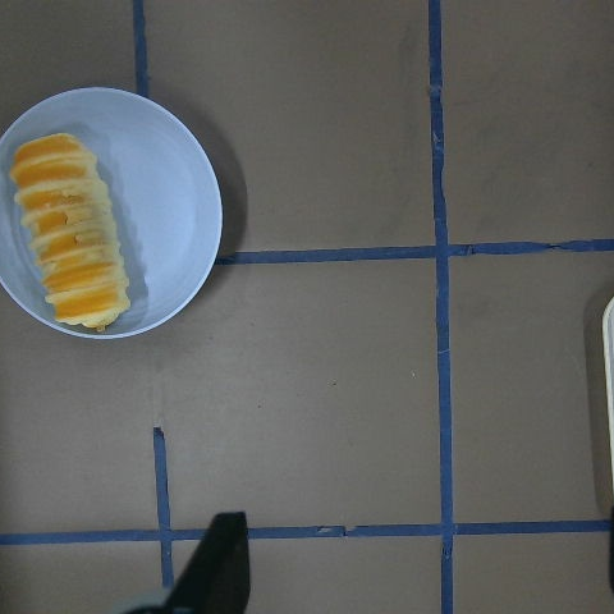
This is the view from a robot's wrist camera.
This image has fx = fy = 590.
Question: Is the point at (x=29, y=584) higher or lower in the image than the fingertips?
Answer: lower

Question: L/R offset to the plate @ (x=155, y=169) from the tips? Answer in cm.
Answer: 20.0 cm to the left

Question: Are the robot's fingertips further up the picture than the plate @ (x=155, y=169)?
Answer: no

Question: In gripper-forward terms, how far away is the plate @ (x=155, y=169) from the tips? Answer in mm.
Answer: 350 mm

